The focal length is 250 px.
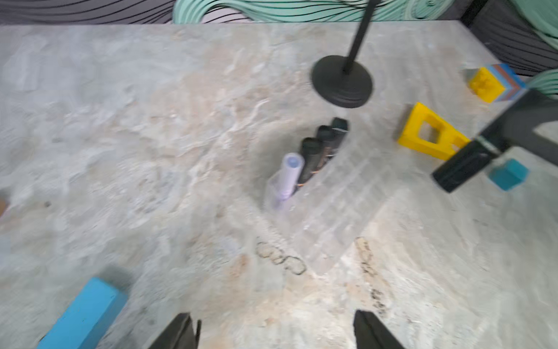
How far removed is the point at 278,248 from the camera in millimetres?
279

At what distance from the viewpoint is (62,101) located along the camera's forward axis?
1.084ft

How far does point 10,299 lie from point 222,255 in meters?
0.191

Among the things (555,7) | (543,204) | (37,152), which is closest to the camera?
(37,152)

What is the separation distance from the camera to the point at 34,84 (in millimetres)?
337

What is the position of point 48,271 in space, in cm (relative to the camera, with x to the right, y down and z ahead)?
(-22.3, 8.9, 23.1)

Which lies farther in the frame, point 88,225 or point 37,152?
point 37,152

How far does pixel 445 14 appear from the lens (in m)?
0.670

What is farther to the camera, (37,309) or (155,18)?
(155,18)

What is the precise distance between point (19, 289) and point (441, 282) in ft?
1.447

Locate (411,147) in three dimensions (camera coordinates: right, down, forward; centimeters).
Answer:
(20.9, -3.8, 39.4)

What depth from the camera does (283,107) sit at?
39.4 cm

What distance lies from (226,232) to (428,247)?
0.254 meters

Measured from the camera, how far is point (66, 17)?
0.416 metres

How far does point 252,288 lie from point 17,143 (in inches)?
12.69

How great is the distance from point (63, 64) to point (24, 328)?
0.331 meters

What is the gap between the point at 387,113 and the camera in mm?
427

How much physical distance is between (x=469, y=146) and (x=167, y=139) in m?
0.325

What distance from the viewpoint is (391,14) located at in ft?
2.030

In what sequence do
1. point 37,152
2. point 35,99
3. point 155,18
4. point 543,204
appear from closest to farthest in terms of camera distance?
point 37,152, point 35,99, point 543,204, point 155,18

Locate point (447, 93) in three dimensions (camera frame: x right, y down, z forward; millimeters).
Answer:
(323, -145, 485)

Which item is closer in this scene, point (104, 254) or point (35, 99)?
point (104, 254)

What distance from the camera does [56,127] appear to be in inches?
12.20
